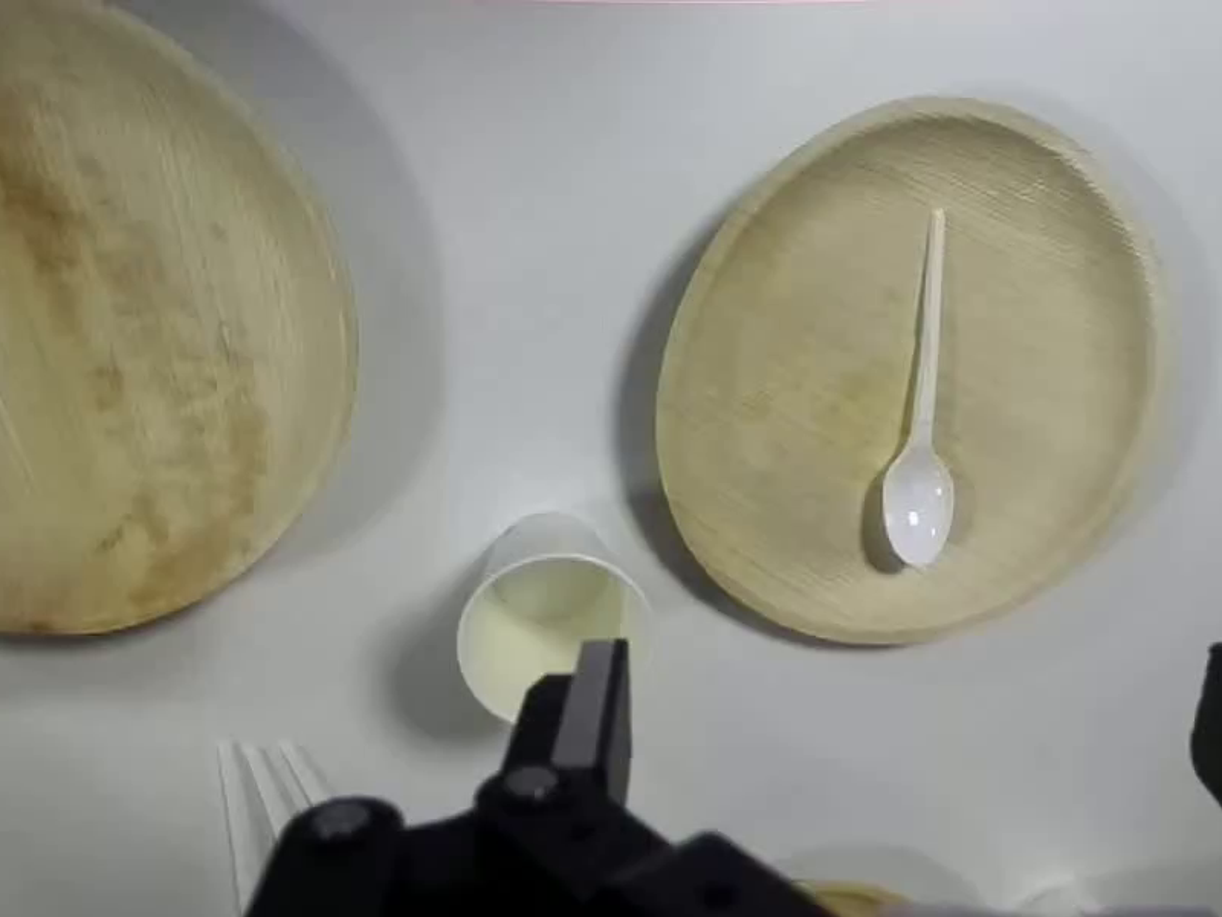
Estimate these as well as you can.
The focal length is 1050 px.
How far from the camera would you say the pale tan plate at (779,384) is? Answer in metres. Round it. About 0.48 metres.
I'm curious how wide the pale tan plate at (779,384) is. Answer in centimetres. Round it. About 24 centimetres.
